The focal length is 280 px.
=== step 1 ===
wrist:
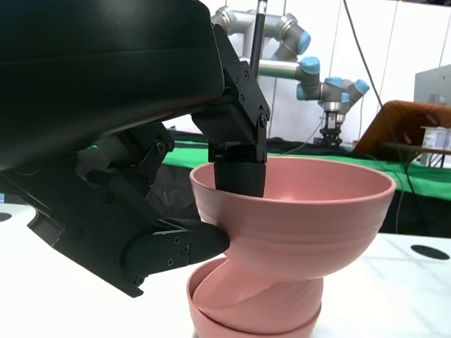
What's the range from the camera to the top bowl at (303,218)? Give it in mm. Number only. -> 120
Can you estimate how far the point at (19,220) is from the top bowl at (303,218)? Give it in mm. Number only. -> 535
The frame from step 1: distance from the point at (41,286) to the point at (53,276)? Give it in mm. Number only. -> 21
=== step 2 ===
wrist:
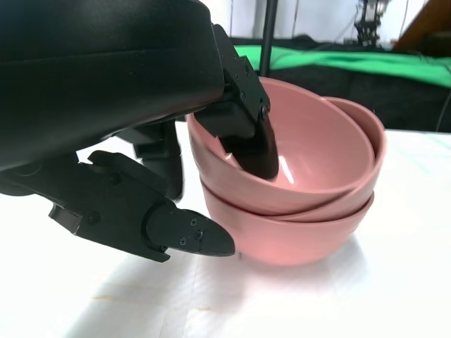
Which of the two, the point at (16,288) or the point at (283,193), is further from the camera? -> point at (16,288)
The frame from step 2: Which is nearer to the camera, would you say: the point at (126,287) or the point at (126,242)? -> point at (126,242)
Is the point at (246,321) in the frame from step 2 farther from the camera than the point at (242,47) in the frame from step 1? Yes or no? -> No
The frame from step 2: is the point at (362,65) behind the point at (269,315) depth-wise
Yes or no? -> Yes
